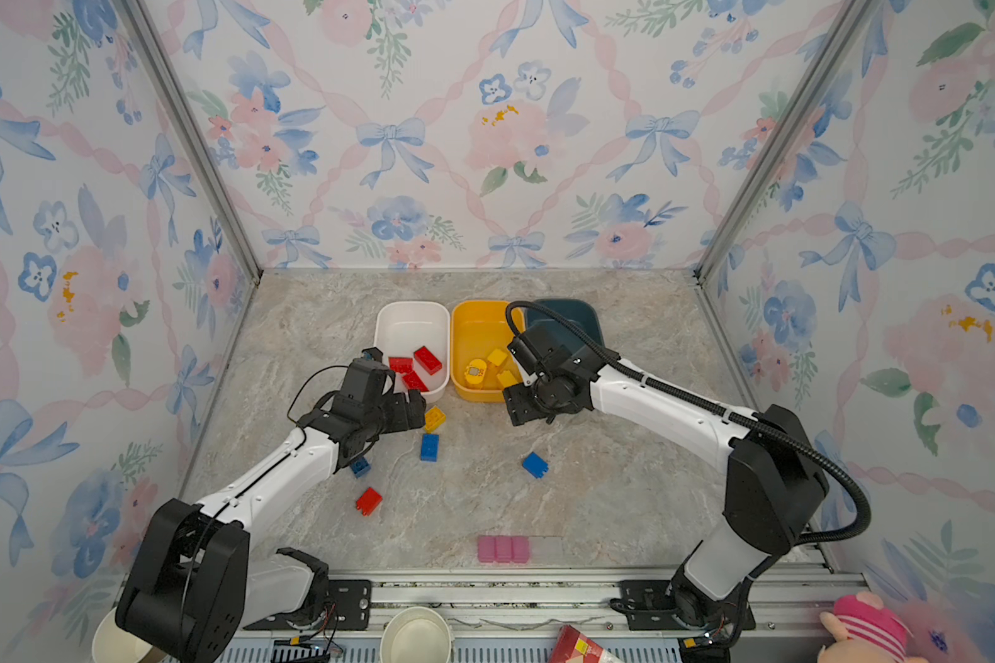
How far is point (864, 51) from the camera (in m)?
0.79
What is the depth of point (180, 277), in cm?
95.1
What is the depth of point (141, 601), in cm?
42.3
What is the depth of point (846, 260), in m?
0.82
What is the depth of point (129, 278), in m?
0.78
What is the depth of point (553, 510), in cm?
85.4
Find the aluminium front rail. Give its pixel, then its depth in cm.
(479, 605), 76.9 cm
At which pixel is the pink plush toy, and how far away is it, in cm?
(870, 634), 67.4 cm
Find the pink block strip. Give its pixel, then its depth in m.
(490, 548), 0.805 m
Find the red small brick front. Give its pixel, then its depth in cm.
(369, 499), 85.8 cm
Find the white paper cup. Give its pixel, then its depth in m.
(414, 634), 0.746 m
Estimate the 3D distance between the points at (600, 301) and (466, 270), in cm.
35.0
